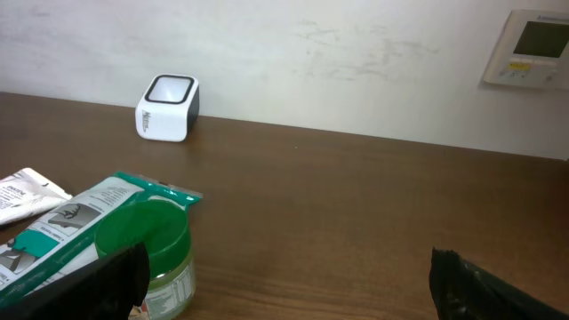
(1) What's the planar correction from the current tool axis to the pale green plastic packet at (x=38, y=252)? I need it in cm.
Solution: left: 22.7 cm, down: 11.9 cm
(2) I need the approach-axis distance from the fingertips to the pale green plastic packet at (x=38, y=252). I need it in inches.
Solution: approx. 5.2 in
